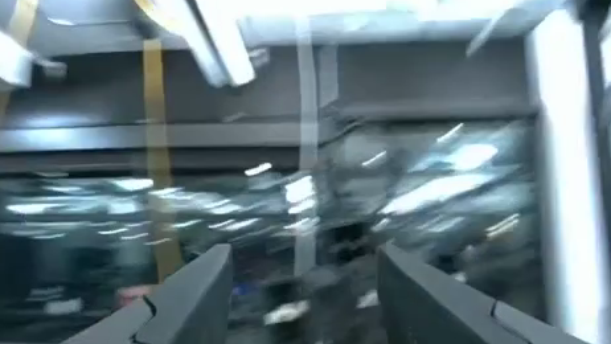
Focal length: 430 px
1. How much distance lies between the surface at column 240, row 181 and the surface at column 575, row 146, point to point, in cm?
244.3 cm
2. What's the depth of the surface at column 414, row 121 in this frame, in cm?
345.9 cm
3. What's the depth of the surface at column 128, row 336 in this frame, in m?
0.058 m
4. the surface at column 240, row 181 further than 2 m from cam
yes
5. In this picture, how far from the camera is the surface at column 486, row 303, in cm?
7.6 cm
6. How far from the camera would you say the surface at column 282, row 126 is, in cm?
349.0 cm
